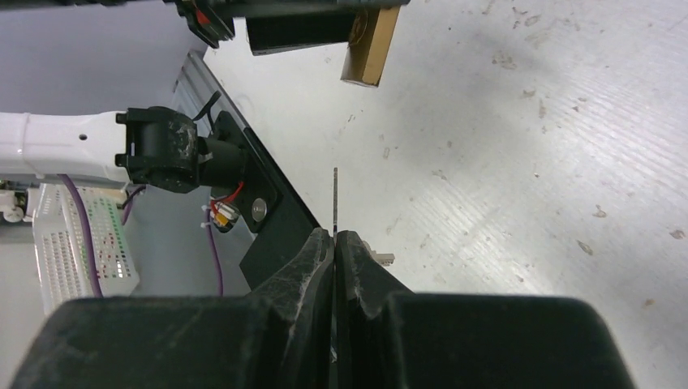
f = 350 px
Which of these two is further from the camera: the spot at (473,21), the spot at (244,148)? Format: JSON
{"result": "spot at (244,148)"}
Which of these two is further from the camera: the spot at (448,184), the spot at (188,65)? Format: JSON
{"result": "spot at (188,65)"}
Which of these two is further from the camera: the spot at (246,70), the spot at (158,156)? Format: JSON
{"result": "spot at (246,70)"}
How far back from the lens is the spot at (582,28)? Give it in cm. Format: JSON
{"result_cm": 23.6}
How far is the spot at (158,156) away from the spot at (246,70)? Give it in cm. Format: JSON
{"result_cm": 20.8}
